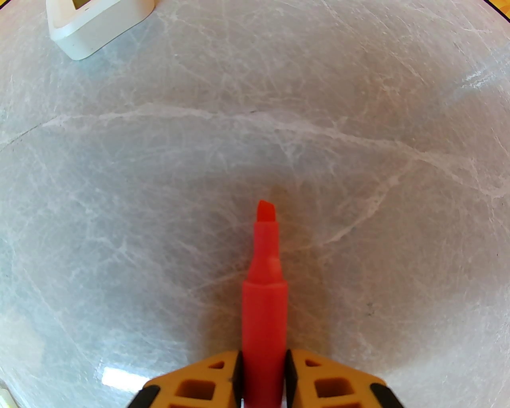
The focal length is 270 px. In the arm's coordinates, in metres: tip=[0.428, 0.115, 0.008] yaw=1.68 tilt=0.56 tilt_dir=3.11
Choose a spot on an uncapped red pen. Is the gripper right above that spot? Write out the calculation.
Uncapped red pen: pixel (265, 295)
Where the gripper would land: (263, 352)
Offset right in the image ≈ 0.000 m
Offset up in the image ≈ 0.024 m
Image right, in the arm's axes = (cos(yaw), sin(yaw)) = (cos(1.68), sin(1.68)) = (-0.109, 0.994)
Image up, in the arm's axes = (-sin(yaw), cos(yaw)) = (-0.994, -0.109)
Move = offset right × image right + offset up × image up = 0.000 × (-0.109, 0.994) + 0.024 × (-0.994, -0.109) = (-0.024, -0.003) m
Goal = tip + move = (0.428, 0.115) + (-0.024, -0.003) = (0.404, 0.112) m
Distance to move = √((-0.024)² + (-0.003)²) = 0.024 m
Lined up (within 0.02 m)? 0.024 ≥ 0.02, so no
